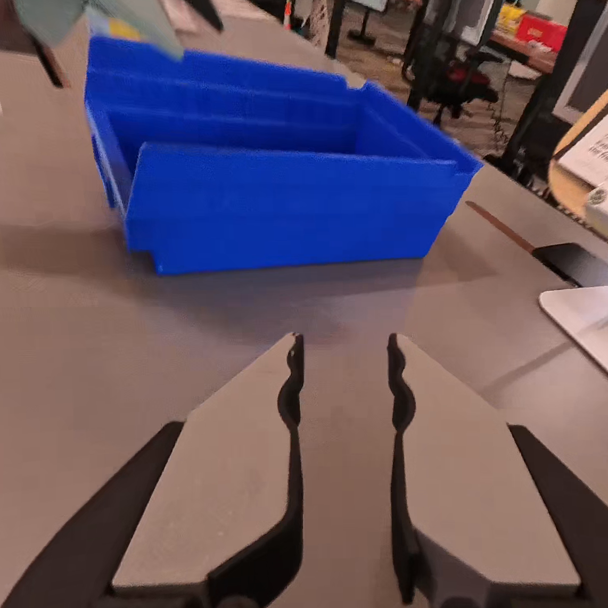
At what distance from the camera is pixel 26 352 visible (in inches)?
10.61

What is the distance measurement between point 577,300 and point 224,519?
0.486 metres

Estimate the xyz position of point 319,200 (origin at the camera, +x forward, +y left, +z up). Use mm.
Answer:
(349, -15, 74)

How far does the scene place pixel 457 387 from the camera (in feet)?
0.329

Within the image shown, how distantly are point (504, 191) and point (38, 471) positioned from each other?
677mm

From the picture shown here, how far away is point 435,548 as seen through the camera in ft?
0.198

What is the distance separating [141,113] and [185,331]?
0.254 metres

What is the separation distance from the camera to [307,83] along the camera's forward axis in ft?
1.662

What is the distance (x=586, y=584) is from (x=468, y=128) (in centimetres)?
449.2

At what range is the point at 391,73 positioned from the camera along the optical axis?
498.5 centimetres

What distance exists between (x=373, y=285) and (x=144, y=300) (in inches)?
7.52

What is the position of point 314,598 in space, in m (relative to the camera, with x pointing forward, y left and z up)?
(0.179, -0.005, -0.137)

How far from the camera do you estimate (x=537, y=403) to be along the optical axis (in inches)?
12.18

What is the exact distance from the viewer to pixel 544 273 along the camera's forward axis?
484mm

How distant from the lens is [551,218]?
2.053 feet

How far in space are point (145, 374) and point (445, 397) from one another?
0.717ft

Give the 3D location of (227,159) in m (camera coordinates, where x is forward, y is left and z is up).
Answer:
(0.299, 0.046, 0.086)

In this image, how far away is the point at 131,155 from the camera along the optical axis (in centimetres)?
47.1
